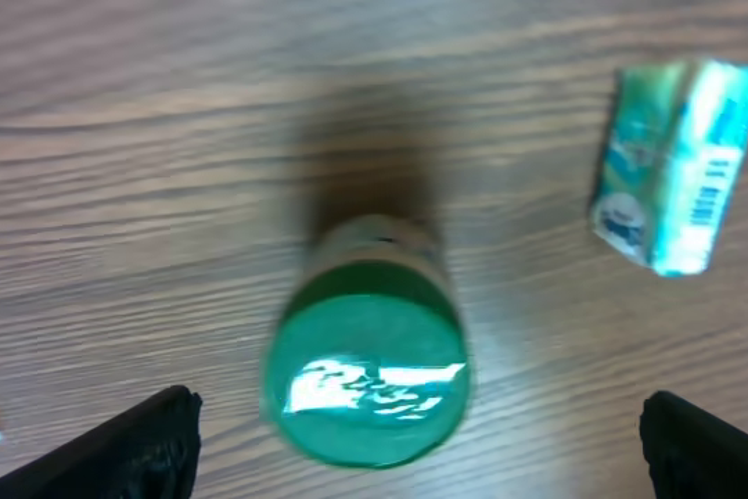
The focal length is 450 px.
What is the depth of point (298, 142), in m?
0.191
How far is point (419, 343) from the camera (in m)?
0.121
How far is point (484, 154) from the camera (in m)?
0.199
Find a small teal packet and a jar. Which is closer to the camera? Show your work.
Small teal packet: at (680, 165), depth ≈ 15.7 cm
Jar: at (370, 363), depth ≈ 11.9 cm
Depths: 11.9 < 15.7
Answer: jar
